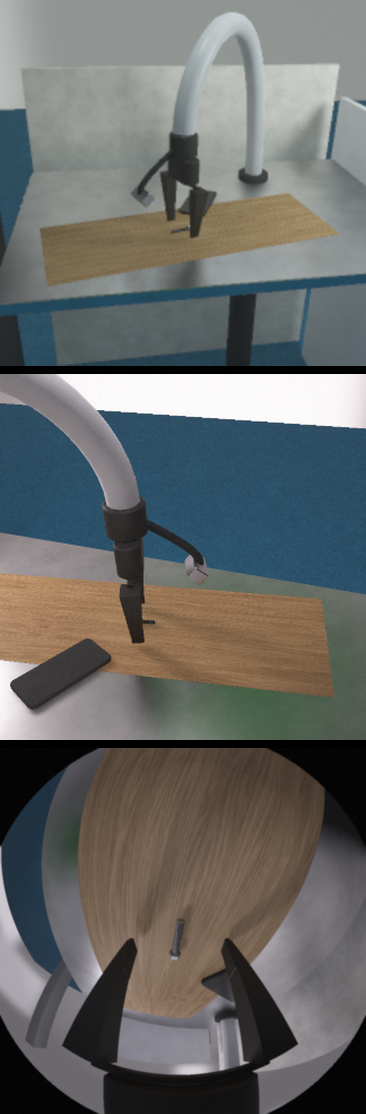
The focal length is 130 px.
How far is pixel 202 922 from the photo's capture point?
0.13 meters

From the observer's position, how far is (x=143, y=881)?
100 mm

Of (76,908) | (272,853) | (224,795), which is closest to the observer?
(224,795)

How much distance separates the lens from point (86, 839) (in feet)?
0.23

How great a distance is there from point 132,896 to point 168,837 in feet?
0.20

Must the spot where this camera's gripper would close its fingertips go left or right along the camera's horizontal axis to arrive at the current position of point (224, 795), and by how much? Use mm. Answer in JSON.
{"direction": "right", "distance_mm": 36}

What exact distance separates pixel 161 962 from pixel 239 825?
17.7 cm

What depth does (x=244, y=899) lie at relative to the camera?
108 millimetres

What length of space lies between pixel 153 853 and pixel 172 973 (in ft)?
0.52

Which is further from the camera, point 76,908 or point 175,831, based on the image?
point 76,908

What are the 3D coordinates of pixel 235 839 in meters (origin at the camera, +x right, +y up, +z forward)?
(0.042, 0.074, 0.075)

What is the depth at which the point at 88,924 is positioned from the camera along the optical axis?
12.9 centimetres

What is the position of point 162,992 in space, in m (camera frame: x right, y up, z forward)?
(-0.041, -0.124, 0.227)

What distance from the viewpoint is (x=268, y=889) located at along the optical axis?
0.10 metres

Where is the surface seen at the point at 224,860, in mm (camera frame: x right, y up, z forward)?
(34, 58, 88)

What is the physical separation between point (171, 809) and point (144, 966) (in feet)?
0.62

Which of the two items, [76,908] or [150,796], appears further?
[76,908]

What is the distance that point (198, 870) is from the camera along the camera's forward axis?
0.09 metres

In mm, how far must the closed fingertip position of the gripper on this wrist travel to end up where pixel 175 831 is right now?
109

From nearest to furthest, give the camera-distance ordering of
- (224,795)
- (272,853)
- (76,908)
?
1. (224,795)
2. (272,853)
3. (76,908)

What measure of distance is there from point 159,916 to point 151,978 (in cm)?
12.1

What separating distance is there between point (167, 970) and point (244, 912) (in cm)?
13.1

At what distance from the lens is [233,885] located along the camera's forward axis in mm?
100

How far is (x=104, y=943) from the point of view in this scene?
0.486 ft

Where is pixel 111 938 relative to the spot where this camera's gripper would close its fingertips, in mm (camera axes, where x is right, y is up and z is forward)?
(-88, 6, 8)
